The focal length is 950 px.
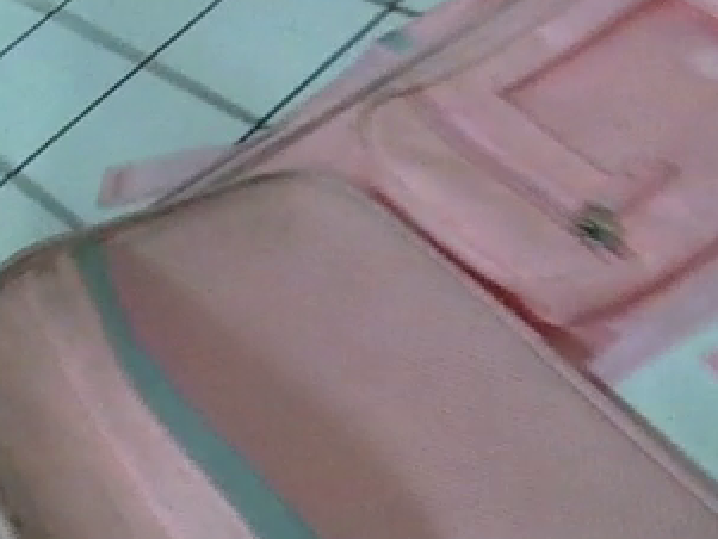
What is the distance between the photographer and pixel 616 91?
33.9 cm

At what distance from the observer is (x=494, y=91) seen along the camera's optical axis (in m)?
0.350

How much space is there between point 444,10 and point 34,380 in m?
0.224

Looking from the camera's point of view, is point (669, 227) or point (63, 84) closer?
point (669, 227)

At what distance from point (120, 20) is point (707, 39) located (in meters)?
0.355

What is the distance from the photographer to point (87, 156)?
49.9 centimetres

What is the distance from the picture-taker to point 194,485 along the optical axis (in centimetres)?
23.5

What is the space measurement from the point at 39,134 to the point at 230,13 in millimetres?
129

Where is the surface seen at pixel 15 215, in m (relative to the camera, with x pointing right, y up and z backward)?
(-0.180, 0.029, -0.482)

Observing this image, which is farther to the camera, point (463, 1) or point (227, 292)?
point (463, 1)

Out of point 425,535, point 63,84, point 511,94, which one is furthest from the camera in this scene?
point 63,84

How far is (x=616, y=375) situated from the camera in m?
0.260

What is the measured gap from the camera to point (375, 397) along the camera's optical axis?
264mm

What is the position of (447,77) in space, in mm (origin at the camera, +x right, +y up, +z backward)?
(31, 69, -358)

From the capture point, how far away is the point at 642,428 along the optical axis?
0.826 feet

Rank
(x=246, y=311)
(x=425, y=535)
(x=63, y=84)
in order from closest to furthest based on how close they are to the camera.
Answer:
(x=425, y=535) < (x=246, y=311) < (x=63, y=84)

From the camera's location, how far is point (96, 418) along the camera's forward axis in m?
0.248

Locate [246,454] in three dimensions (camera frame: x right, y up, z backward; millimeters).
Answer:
(-30, -50, -250)

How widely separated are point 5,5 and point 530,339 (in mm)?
480

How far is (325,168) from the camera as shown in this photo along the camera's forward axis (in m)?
0.333

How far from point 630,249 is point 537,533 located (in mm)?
99

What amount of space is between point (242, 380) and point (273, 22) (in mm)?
313

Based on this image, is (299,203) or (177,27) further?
(177,27)
